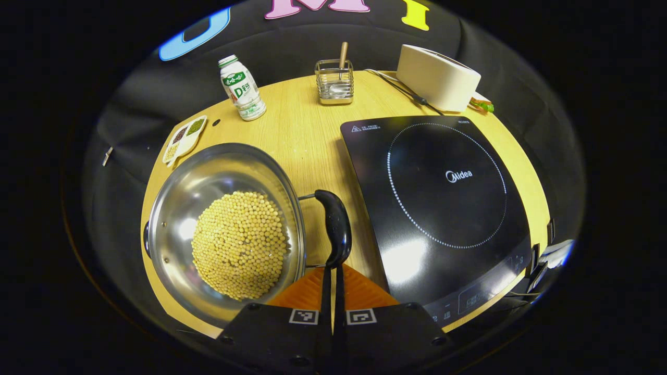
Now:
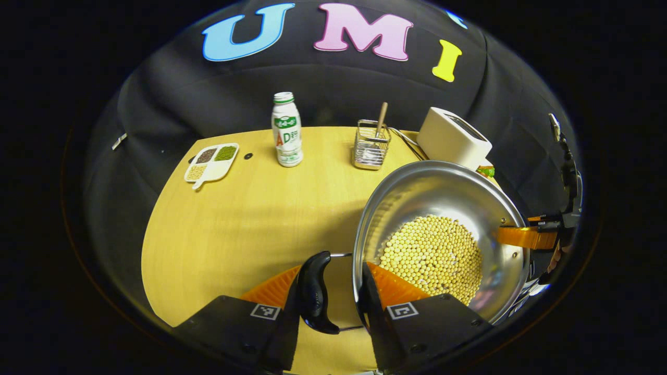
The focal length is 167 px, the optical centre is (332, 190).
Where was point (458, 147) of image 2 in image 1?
[441, 74]
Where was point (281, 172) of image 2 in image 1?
[245, 126]
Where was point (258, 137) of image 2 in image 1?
[225, 105]
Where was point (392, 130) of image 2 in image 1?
[368, 70]
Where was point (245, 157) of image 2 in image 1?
[213, 124]
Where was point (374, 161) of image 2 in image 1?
[342, 94]
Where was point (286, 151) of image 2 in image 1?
[243, 105]
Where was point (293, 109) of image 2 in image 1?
[238, 66]
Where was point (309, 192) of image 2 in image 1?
[271, 139]
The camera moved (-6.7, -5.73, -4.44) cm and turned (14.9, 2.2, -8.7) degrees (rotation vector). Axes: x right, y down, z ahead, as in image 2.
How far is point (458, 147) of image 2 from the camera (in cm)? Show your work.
Match in image 1: (441, 74)
Lens distortion: too large to triangulate
Depth by eye ≈ 31.2 cm
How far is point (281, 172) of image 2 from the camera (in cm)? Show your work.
Match in image 1: (245, 126)
Lens distortion: too large to triangulate
Depth by eye ≈ 39.1 cm
